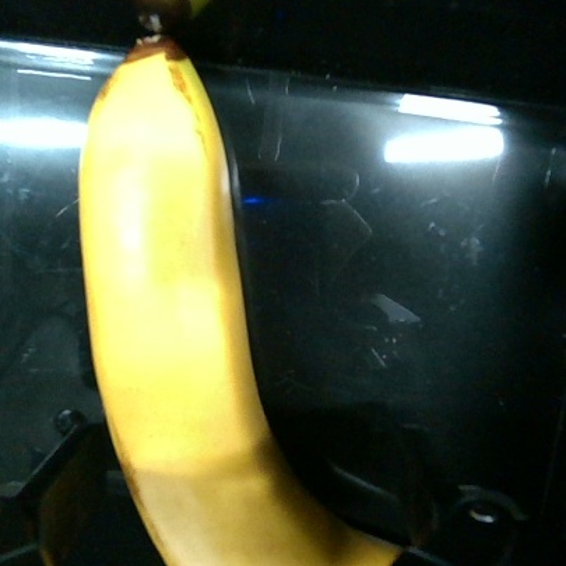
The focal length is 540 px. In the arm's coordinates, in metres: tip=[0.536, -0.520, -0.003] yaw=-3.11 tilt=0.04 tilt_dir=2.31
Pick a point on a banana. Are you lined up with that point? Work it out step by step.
Banana: pixel (229, 517)
Going straight down, the gripper lands at: (251, 459)
Error right in the picture ~ -0.003 m
Error up in the picture ~ 0.006 m, after correcting for the viewing angle (in raw pixels, the point is below the landing spot)
Picture right, in the arm's axes = (cos(yaw), sin(yaw)) = (cos(-3.11), sin(-3.11)) = (-1.000, -0.032)
Picture up, in the arm's axes = (-sin(yaw), cos(yaw)) = (0.032, -1.000)
Move = error right * picture right + error up * picture up = -0.003 * (-1.000, -0.032) + 0.006 * (0.032, -1.000) = (0.003, -0.006) m
Goal = tip + move = (0.536, -0.520) + (0.003, -0.006) = (0.539, -0.526) m
Distance to move = sqrt(0.003**2 + (-0.006)**2) = 0.007 m
Lined up (within 0.02 m)? 0.007 < 0.02, so yes
